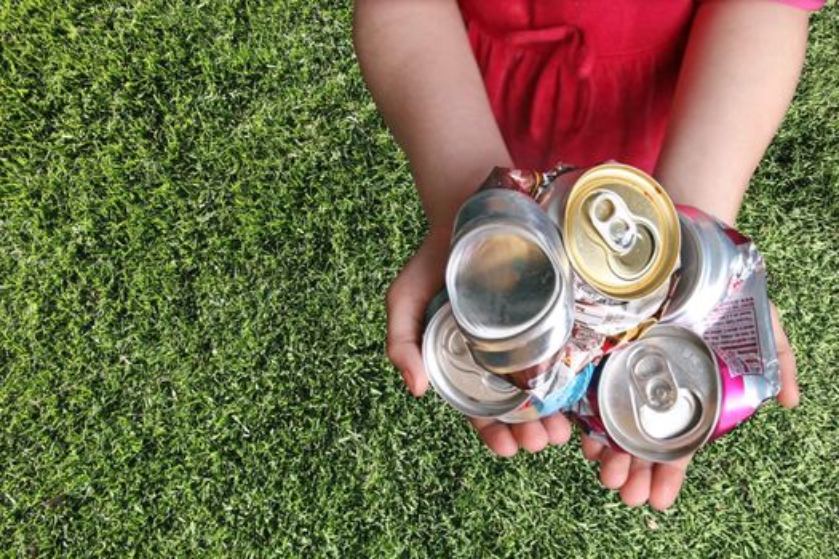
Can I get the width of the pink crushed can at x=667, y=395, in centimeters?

5.8

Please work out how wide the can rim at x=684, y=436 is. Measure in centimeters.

5.5

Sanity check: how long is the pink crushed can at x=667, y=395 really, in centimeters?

8.6

